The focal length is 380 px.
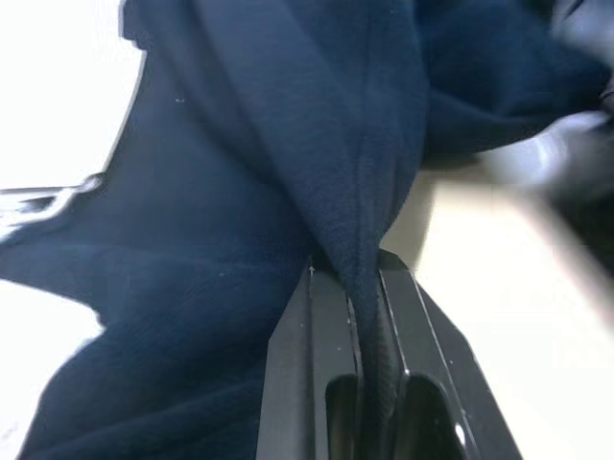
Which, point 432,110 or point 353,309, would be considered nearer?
point 353,309

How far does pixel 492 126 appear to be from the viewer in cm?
12.5

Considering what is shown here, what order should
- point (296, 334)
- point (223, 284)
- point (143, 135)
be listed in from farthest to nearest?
point (143, 135)
point (223, 284)
point (296, 334)

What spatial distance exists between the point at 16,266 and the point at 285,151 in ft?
0.302

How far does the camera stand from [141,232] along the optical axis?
11.1 cm

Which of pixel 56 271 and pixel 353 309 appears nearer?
pixel 353 309

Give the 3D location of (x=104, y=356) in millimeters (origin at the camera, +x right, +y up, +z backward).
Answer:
(-45, -28, -83)

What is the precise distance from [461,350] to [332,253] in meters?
0.028

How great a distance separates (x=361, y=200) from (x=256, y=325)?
1.44 inches

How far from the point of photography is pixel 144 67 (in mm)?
142

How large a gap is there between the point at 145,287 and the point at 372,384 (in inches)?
2.41

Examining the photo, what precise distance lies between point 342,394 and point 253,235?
0.057 meters

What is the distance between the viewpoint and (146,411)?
0.264 ft

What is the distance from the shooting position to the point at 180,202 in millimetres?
114

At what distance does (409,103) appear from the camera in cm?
10.9

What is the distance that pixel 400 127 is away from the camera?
0.337 ft

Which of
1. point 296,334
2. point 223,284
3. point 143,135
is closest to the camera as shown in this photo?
point 296,334

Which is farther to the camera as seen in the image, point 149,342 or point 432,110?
point 432,110

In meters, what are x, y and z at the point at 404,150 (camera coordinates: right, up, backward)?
(0.026, 0.022, -0.102)

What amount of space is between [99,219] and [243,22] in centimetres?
7.3

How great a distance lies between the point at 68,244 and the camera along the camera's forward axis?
0.113 m

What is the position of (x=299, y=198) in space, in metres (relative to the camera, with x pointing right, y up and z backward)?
(-0.002, 0.007, -0.079)

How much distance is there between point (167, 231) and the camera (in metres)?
0.110
